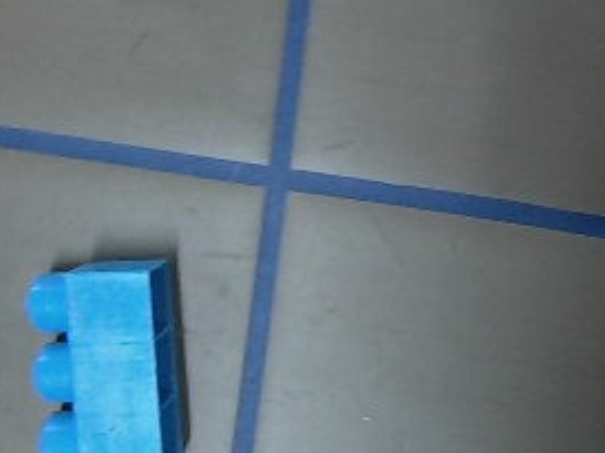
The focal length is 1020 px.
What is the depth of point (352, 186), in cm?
46.6
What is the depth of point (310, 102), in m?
0.46
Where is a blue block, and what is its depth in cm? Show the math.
Location: (115, 432)
Edge pixels: (34, 381), (181, 367)
Size in the image = √((181 − 34)² + (381 − 367)²) = 148 px
Real size ≈ 6.3 cm
Distance = focal length × real size / size in the image = 1020 × 6.3 / 148 = 43.4 cm
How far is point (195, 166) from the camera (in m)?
0.47
